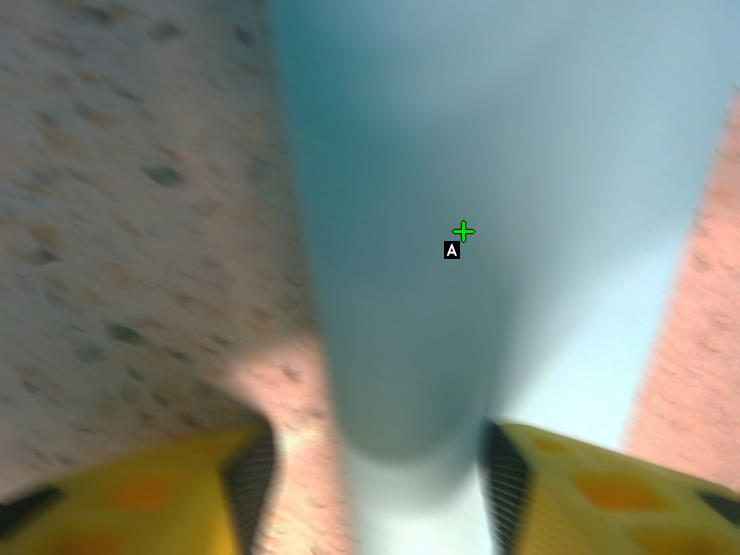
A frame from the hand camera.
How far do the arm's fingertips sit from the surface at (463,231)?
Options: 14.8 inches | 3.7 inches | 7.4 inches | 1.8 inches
1.8 inches

